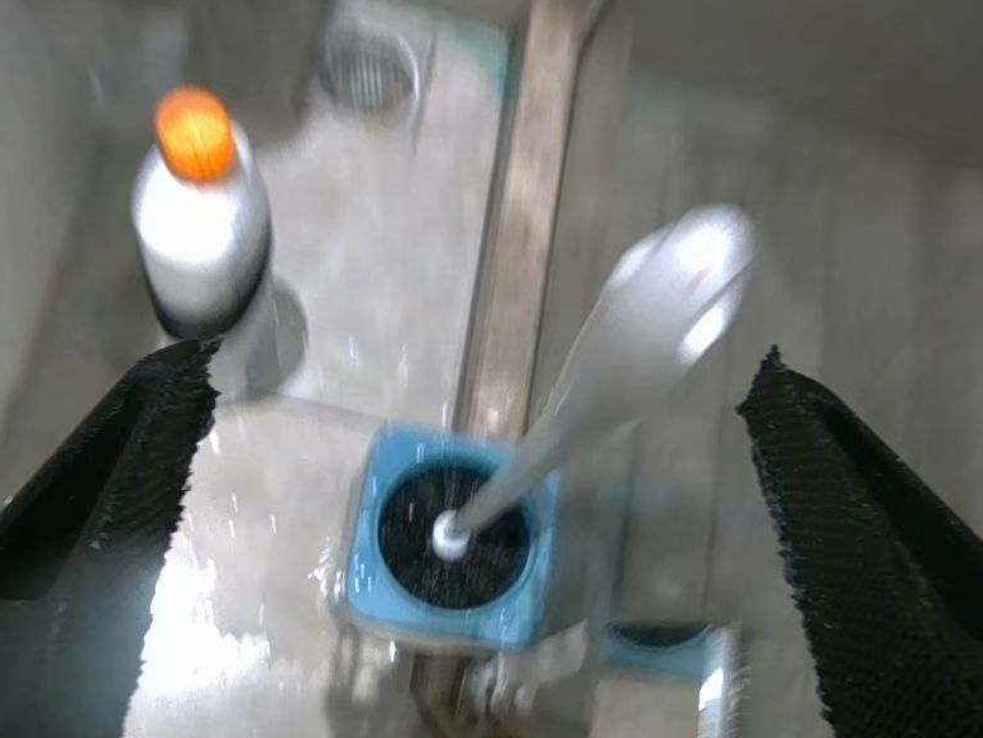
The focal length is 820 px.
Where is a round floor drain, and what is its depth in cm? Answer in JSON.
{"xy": [367, 61], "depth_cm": 71.9}
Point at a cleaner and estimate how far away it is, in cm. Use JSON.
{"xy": [199, 187], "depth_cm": 35.5}
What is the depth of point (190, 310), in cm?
40.5
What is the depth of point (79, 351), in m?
0.600
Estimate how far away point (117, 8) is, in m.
0.689
